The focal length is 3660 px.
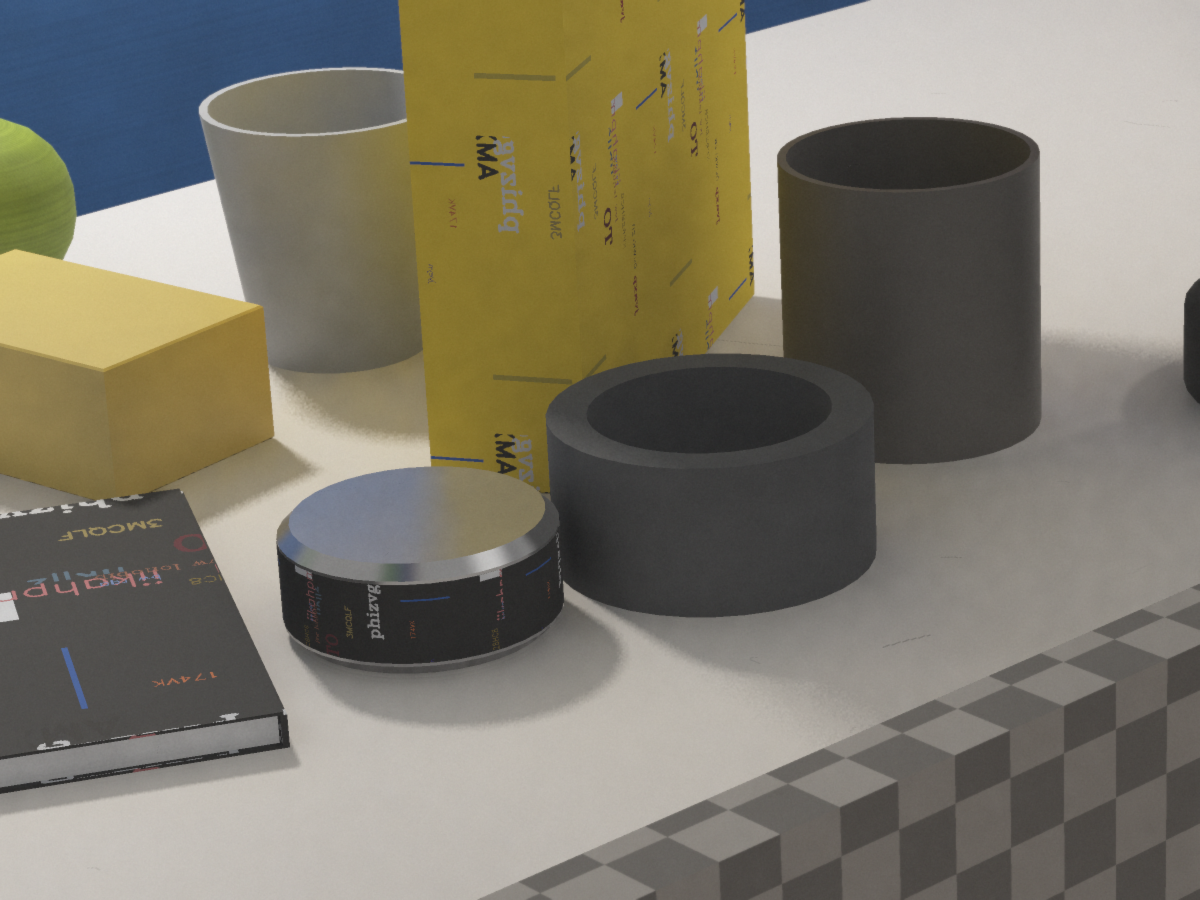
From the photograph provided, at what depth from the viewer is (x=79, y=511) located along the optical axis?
46.29 inches

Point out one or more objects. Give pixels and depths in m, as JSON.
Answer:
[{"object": "box", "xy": [123, 378], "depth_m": 1.198}, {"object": "can", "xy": [420, 569], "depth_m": 1.060}]

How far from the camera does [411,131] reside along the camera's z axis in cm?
116.8

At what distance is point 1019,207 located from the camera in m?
1.194

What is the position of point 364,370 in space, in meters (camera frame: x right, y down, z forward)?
(-0.085, -0.029, 1.321)

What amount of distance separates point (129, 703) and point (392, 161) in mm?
312

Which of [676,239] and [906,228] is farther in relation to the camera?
[676,239]

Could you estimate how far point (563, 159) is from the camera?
1.155 m

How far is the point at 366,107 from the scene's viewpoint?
53.40 inches

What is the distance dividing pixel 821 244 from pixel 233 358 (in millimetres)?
204

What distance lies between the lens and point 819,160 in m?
1.247

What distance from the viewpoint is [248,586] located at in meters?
1.140

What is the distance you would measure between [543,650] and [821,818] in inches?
16.60

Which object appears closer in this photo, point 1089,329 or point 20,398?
point 20,398

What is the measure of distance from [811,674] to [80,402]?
0.932ft

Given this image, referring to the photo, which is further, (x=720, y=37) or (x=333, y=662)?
(x=720, y=37)

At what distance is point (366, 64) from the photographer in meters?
1.876

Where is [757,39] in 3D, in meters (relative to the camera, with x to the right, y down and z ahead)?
(0.074, -0.194, 1.728)
